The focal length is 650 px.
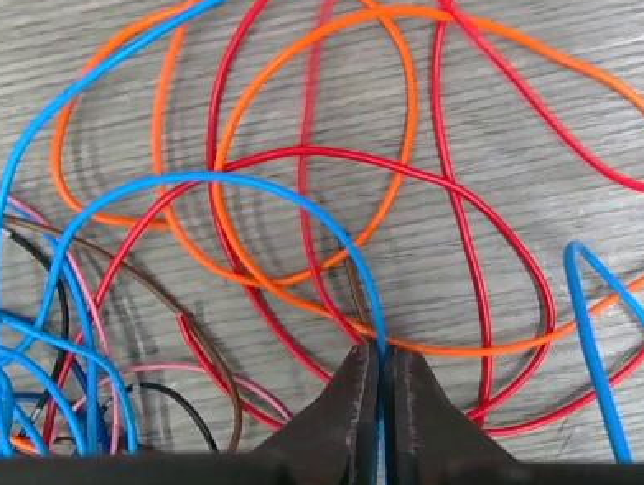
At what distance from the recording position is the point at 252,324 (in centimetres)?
15.6

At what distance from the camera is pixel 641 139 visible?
0.458ft

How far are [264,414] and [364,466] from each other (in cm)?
7.9

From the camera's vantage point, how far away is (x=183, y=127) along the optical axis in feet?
0.50

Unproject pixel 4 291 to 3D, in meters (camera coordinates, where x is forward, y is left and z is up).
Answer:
(0.163, 0.075, -0.012)

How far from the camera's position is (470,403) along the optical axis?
0.496 feet

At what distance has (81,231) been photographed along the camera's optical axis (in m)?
0.16

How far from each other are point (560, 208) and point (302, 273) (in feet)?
0.20

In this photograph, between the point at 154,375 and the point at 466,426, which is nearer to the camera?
the point at 466,426

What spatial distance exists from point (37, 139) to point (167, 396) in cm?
6.7

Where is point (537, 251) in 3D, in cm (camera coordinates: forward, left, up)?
(14.5, -5.0, -0.2)

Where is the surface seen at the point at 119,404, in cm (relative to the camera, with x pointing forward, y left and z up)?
(15.6, 4.7, -3.9)

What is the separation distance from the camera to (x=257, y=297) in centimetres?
15.3

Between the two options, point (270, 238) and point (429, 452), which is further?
point (270, 238)

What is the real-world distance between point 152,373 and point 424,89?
9.3 cm

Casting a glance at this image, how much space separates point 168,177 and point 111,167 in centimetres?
2.0

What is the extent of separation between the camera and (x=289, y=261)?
15.3cm

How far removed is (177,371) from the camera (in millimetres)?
160

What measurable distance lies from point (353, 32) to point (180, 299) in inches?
2.88

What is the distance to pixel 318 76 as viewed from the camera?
0.15 metres

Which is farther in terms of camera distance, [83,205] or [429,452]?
[83,205]
